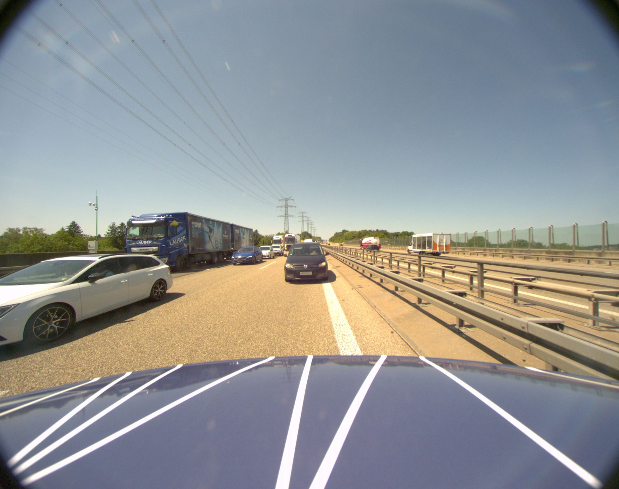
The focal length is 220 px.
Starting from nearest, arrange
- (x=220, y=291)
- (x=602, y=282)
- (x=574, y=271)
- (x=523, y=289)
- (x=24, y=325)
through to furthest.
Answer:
(x=24, y=325) → (x=523, y=289) → (x=220, y=291) → (x=602, y=282) → (x=574, y=271)

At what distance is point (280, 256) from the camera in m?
29.0

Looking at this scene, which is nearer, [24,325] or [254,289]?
[24,325]

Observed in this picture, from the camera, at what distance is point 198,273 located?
44.8ft

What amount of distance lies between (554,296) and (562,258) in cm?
2417

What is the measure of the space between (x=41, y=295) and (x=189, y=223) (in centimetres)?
1219

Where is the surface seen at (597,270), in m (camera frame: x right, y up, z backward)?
(20.25, -1.64, -15.36)

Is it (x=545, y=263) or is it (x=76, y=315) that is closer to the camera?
(x=76, y=315)

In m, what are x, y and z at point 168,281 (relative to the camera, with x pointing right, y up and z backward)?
(-4.55, -1.09, -6.95)

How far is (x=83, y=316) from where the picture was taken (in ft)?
13.7

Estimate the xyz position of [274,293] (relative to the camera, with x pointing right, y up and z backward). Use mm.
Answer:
(-1234, -1589, -7488)

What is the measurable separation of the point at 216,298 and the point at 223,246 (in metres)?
14.5

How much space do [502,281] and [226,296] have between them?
7.92 meters

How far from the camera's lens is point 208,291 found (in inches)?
319

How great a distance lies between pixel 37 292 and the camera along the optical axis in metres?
3.84

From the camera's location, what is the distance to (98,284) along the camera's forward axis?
439 cm

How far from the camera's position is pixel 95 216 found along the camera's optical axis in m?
16.5

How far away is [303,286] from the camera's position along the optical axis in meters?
8.44

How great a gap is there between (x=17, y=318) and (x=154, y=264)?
332cm

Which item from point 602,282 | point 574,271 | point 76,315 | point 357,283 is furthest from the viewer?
point 574,271

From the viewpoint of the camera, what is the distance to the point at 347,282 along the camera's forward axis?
29.3ft

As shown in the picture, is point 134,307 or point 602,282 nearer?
point 134,307

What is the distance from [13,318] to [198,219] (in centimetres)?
1411
